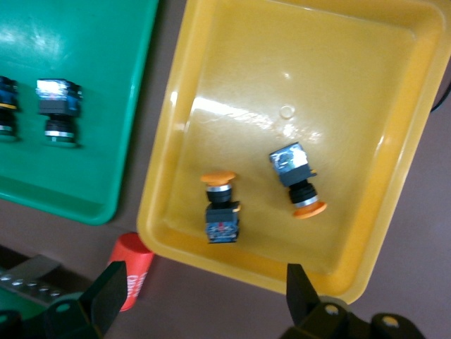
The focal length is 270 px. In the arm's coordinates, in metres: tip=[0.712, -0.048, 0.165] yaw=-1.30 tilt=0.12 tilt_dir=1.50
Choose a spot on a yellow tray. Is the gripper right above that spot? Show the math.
Yellow tray: at (339, 78)
Going straight down, the gripper lands at: (230, 215)
Offset right in the image ≈ 0.119 m
Offset up in the image ≈ 0.149 m
Image right, in the arm's axes = (cos(yaw), sin(yaw)) = (cos(-1.30), sin(-1.30)) = (0.267, -0.964)
Image up, in the arm's axes = (-sin(yaw), cos(yaw)) = (0.964, 0.267)
Move = offset right × image right + offset up × image up = 0.119 × (0.267, -0.964) + 0.149 × (0.964, 0.267) = (0.175, -0.075) m
Goal = tip + move = (0.712, -0.048) + (0.175, -0.075) = (0.887, -0.123) m
Distance to move = √(0.175² + (-0.075)²) = 0.190 m
Lined up (within 0.02 m)? 0.190 ≥ 0.02, so no
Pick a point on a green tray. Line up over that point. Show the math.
Green tray: at (88, 42)
Going straight down, the gripper lands at: (230, 215)
Offset right in the image ≈ -0.174 m
Offset up in the image ≈ 0.205 m
Image right, in the arm's axes = (cos(yaw), sin(yaw)) = (cos(-1.30), sin(-1.30)) = (0.267, -0.964)
Image up, in the arm's axes = (-sin(yaw), cos(yaw)) = (0.964, 0.267)
Move = offset right × image right + offset up × image up = -0.174 × (0.267, -0.964) + 0.205 × (0.964, 0.267) = (0.151, 0.222) m
Goal = tip + move = (0.712, -0.048) + (0.151, 0.222) = (0.863, 0.174) m
Distance to move = √(0.151² + 0.222²) = 0.268 m
Lined up to begin with (within 0.02 m)? 0.268 ≥ 0.02, so no
